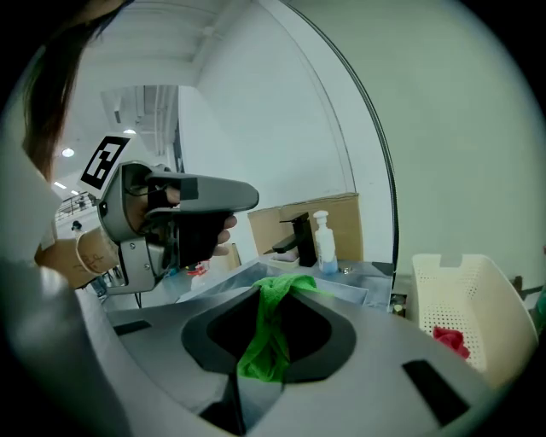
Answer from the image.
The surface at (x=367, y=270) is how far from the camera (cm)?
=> About 28.8 centimeters.
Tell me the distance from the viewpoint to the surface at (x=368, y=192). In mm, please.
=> About 307 millimeters.
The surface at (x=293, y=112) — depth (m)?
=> About 0.417 meters.
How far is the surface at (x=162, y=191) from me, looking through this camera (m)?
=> About 0.091 meters.
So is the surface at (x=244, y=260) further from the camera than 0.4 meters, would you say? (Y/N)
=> Y.
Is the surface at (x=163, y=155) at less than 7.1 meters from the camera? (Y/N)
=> Y.
